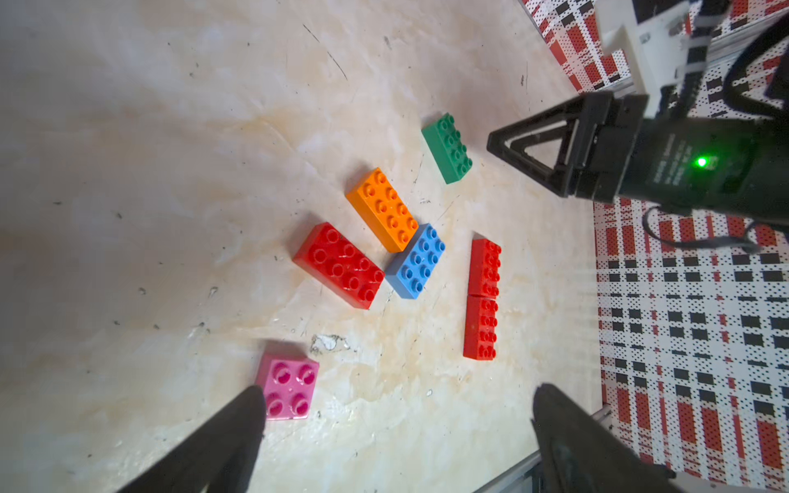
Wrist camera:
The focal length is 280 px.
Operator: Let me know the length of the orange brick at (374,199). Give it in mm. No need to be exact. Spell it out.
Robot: sixty-four millimetres
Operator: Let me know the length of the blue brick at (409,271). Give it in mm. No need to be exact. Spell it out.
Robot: sixty-five millimetres
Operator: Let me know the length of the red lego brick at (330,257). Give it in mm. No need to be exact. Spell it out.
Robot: sixty-five millimetres
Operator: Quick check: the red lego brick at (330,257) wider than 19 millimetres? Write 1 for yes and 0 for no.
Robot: 1
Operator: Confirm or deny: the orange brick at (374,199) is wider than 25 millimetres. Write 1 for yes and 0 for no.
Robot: 1
